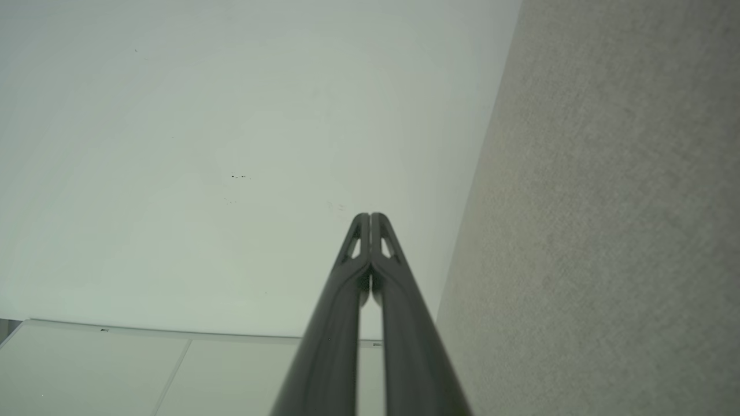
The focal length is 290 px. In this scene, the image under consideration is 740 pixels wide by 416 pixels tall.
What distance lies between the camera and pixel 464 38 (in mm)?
509

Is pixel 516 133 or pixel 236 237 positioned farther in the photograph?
pixel 236 237

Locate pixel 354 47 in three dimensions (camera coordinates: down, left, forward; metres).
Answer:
(-0.294, 0.027, 0.523)

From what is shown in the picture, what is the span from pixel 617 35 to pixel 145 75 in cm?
74.0

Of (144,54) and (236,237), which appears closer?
(144,54)

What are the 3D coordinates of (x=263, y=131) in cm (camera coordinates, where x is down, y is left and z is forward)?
(-16.5, 23.4, 62.8)

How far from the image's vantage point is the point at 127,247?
0.840 meters

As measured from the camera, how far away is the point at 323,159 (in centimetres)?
66.3

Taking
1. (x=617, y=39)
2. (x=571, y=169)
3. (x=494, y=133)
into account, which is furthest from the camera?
(x=494, y=133)

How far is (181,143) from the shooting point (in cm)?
64.6

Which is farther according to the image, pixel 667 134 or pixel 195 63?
pixel 195 63

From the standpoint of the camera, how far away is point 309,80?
0.560 meters

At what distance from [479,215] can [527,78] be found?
174 millimetres

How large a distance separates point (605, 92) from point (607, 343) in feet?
0.490

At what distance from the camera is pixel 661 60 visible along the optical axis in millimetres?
129

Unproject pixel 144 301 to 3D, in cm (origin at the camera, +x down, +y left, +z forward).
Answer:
(33.1, 76.3, 94.0)

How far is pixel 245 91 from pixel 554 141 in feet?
1.866

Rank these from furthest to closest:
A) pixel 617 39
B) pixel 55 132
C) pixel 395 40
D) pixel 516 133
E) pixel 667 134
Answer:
pixel 55 132 → pixel 395 40 → pixel 516 133 → pixel 617 39 → pixel 667 134

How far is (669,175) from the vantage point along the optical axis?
0.415 ft

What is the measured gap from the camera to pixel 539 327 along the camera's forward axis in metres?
0.225

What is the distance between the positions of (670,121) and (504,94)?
19.7 cm

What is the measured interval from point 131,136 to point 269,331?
0.672m

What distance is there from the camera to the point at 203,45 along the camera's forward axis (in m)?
0.526
